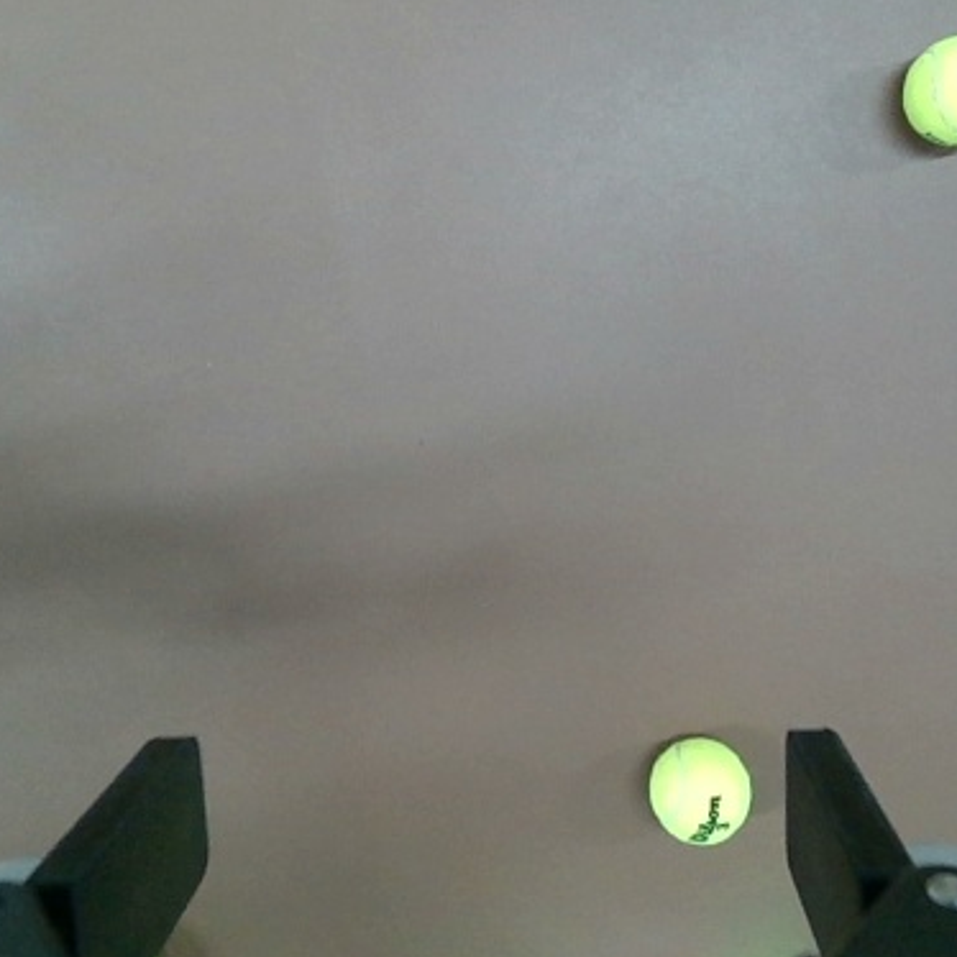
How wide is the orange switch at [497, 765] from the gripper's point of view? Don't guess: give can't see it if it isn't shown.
can't see it
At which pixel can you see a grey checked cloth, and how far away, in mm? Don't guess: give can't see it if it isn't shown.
can't see it
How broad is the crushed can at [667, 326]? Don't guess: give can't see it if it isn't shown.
can't see it
